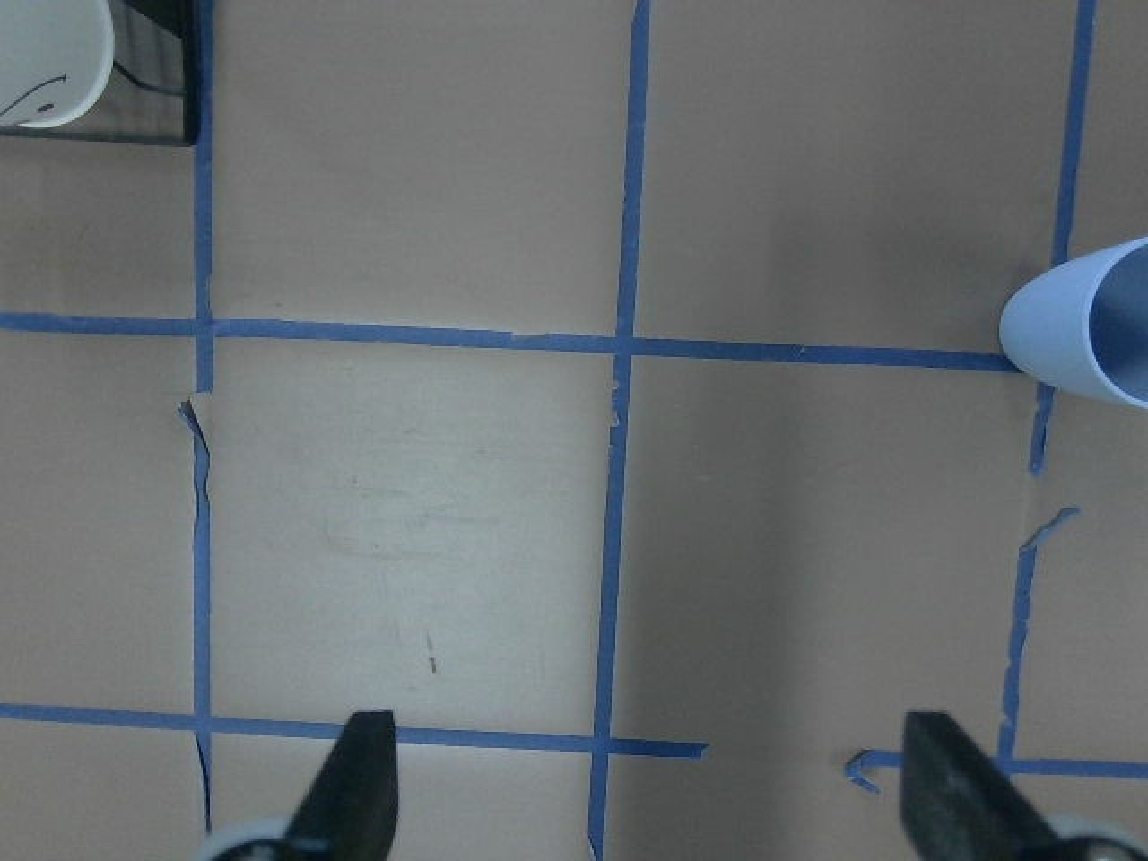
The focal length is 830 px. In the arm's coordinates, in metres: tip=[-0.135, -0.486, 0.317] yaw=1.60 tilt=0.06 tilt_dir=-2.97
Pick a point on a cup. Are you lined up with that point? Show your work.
Cup: at (1073, 327)
Going straight down, the gripper lands at: (609, 500)
Error right in the picture ≈ 0.212 m
Error up in the picture ≈ 0.090 m
Picture right, in the arm's axes = (cos(yaw), sin(yaw)) = (cos(1.60), sin(1.60)) = (-0.029, 1.000)
Picture up, in the arm's axes = (-sin(yaw), cos(yaw)) = (-1.000, -0.029)
Move = error right × picture right + error up × picture up = 0.212 × (-0.029, 1.000) + 0.090 × (-1.000, -0.029) = (-0.096, 0.209) m
New position = tip + move = (-0.135, -0.486) + (-0.096, 0.209) = (-0.231, -0.277) m
Length of the move = √((-0.096)² + 0.209²) = 0.230 m
Lined up (within 0.02 m)? 0.230 ≥ 0.02, so no
